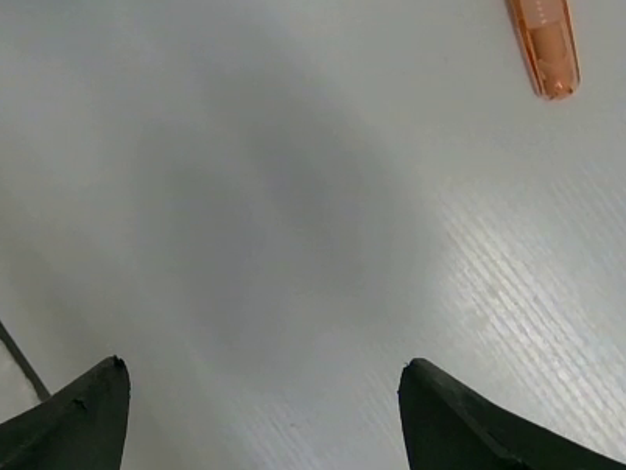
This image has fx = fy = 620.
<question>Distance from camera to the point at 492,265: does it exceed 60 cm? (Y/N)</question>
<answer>N.</answer>
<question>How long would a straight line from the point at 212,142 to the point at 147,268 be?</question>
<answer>8.7 cm.</answer>
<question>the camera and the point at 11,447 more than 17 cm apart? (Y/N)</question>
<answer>N.</answer>
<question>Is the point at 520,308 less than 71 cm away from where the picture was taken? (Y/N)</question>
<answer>Y.</answer>
